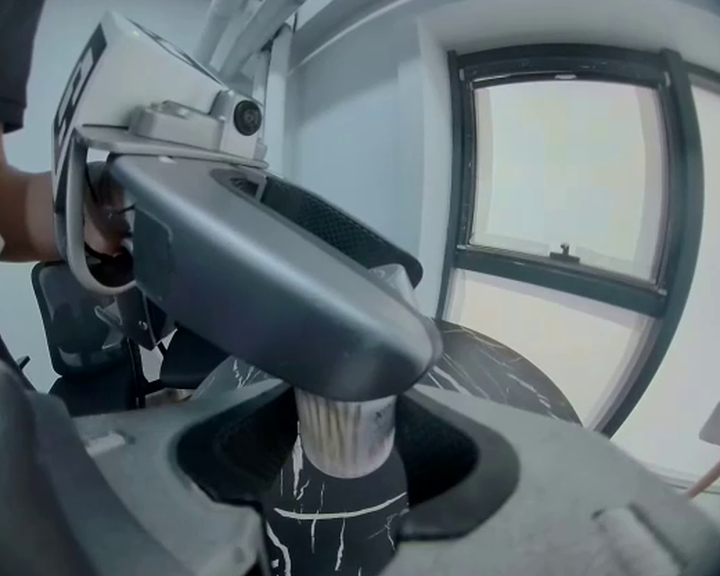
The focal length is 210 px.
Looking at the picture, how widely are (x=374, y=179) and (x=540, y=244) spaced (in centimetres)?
71.3

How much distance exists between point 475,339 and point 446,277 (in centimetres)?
36.4

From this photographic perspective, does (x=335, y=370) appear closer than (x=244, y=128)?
Yes

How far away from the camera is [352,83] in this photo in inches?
25.42

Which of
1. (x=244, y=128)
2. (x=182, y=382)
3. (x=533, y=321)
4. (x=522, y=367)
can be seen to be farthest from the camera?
(x=533, y=321)

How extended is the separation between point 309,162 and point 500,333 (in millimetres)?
1225

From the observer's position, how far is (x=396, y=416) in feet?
0.224

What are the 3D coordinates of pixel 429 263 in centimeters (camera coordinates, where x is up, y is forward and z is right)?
(8.8, 75.3, 25.8)

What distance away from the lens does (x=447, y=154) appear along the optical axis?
27.12 inches

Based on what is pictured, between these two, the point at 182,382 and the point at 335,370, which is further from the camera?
the point at 182,382

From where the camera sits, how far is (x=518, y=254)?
2.363ft

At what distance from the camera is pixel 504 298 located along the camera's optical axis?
0.816 meters

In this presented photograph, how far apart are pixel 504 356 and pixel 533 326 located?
1.423 feet

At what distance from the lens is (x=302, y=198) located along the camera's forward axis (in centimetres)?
12.1

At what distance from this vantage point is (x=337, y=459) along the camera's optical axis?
6.2cm

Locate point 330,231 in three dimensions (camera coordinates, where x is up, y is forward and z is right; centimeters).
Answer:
(3.5, 12.6, -1.8)

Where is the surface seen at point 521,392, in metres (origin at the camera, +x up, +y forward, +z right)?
(-0.233, 0.378, 0.355)

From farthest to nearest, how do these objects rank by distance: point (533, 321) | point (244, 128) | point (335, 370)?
1. point (533, 321)
2. point (244, 128)
3. point (335, 370)

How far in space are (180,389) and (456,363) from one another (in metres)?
1.071

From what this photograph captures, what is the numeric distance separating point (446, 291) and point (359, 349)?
93.2cm

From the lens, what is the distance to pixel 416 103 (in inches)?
20.35

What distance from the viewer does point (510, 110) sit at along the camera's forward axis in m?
0.582

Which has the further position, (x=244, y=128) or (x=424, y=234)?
(x=424, y=234)
